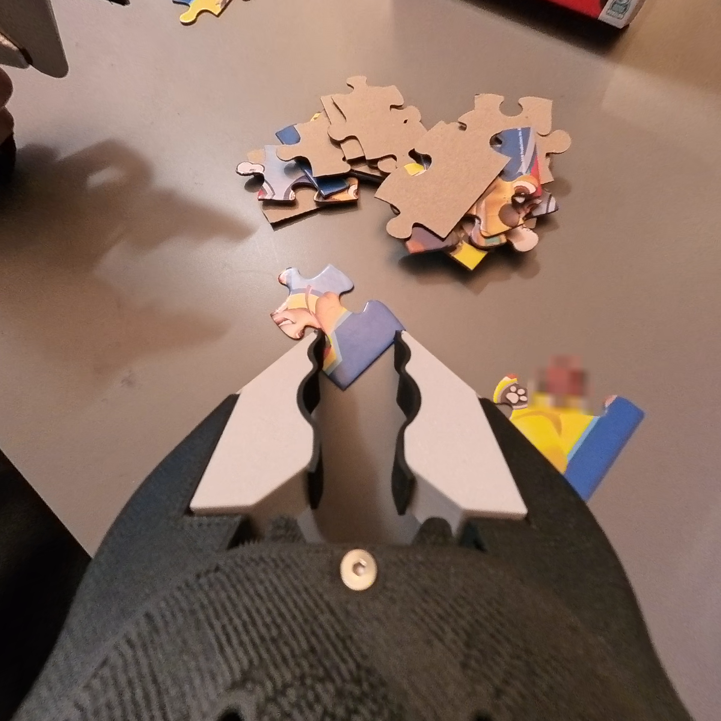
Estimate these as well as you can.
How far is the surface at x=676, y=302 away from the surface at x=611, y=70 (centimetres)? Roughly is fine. 17 centimetres
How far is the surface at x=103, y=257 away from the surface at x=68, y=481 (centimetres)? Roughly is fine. 12 centimetres
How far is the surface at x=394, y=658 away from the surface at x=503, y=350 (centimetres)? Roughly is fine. 14 centimetres
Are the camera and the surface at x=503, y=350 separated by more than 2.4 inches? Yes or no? Yes
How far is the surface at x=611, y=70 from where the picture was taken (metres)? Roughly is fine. 0.20 metres
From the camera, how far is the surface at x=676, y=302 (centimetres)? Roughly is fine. 15 centimetres
